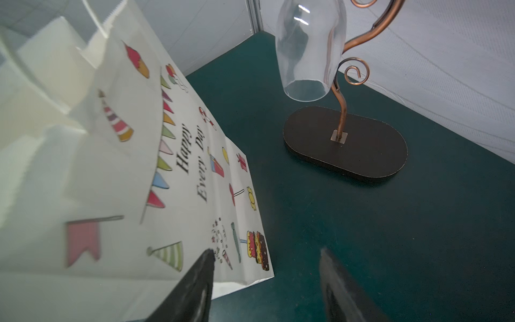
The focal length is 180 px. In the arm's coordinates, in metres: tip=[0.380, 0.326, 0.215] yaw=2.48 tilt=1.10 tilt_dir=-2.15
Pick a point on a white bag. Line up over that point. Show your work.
White bag: pixel (135, 192)
Going straight down, the gripper lands at: (285, 284)
Offset right in the picture ≈ -0.073 m
Offset up in the picture ≈ 0.030 m
Picture right, in the arm's axes = (cos(yaw), sin(yaw)) = (cos(2.48), sin(2.48)) = (-0.789, 0.614)
Picture up, in the arm's axes = (-sin(yaw), cos(yaw)) = (-0.614, -0.789)
Move = offset right × picture right + offset up × picture up = -0.073 × (-0.789, 0.614) + 0.030 × (-0.614, -0.789) = (0.039, -0.068) m
Target = tip + move = (0.380, 0.326) + (0.039, -0.068) = (0.419, 0.258) m
Distance to move = √(0.039² + (-0.068)²) = 0.078 m
Lined up already (within 0.02 m)? 0.078 ≥ 0.02, so no
